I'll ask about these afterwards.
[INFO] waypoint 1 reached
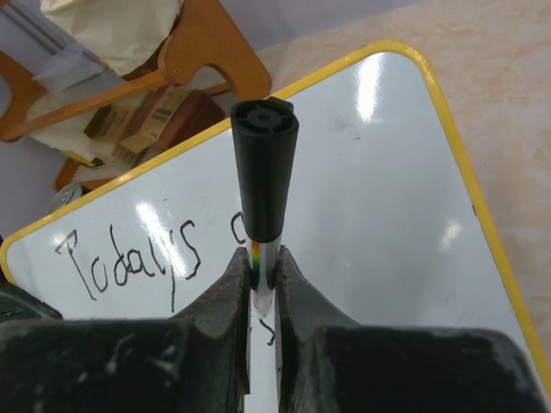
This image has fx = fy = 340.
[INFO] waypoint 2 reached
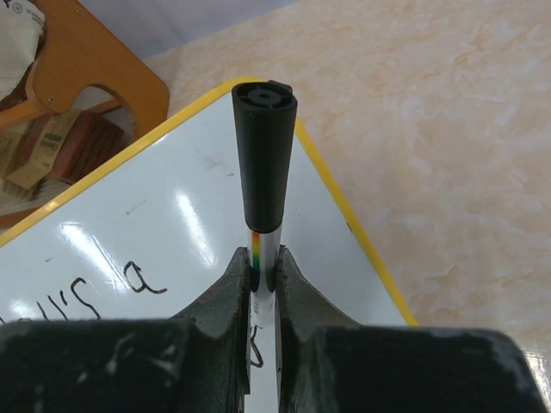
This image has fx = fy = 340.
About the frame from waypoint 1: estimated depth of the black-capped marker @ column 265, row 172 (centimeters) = 7.0
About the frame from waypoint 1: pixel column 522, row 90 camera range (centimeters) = 33.5
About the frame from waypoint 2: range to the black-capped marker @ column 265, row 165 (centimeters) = 7.3
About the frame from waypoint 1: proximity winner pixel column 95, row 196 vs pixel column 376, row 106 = pixel column 376, row 106
